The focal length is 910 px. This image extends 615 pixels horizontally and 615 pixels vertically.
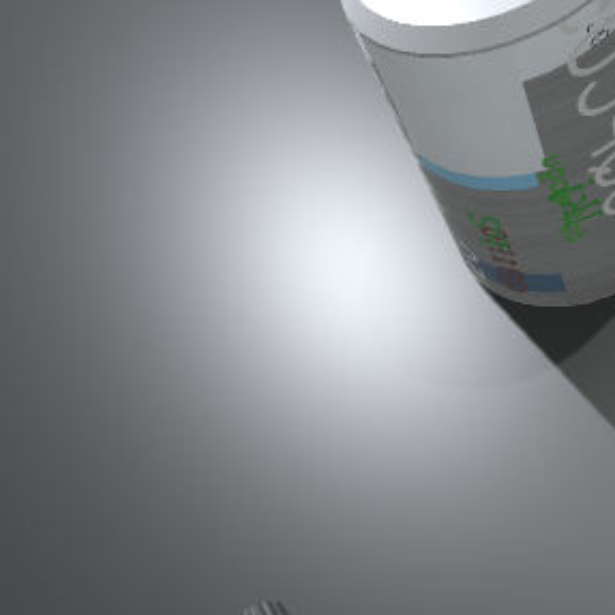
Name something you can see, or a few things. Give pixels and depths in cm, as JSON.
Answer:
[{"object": "can", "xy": [532, 54], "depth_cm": 19.4}]

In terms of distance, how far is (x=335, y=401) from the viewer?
0.29 metres

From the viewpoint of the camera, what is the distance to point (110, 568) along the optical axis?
292mm

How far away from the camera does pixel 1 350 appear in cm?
37.2

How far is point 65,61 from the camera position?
0.47 m

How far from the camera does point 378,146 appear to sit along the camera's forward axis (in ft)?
1.13

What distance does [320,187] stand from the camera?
0.35 m

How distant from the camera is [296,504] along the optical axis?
0.28 meters

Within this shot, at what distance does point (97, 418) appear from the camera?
330 mm

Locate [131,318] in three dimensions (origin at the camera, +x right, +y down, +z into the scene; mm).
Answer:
(-67, 4, 350)
